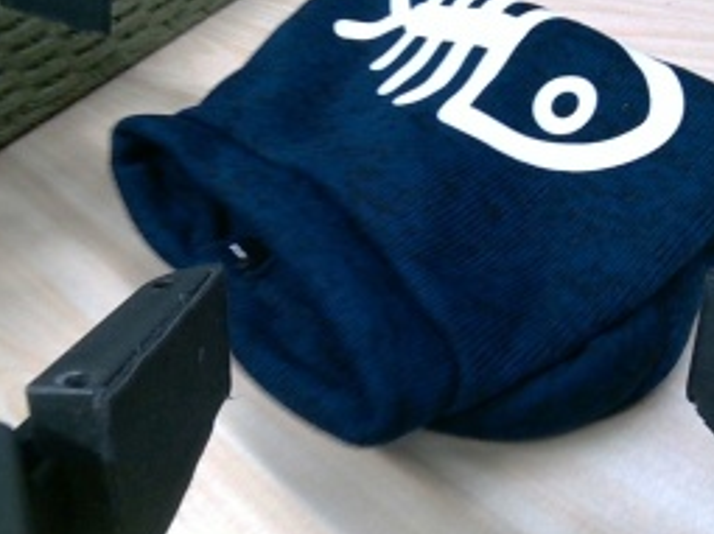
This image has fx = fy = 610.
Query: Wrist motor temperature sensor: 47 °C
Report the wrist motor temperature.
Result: 47 °C
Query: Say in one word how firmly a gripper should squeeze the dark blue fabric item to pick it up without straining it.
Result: Gently
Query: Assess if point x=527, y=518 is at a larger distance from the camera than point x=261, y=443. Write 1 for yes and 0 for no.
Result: 0
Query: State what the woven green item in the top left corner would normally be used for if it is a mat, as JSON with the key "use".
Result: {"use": "covering and protecting a surface"}
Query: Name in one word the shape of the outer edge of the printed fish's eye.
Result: Round
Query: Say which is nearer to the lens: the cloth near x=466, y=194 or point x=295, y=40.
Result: Should be the cloth near x=466, y=194.
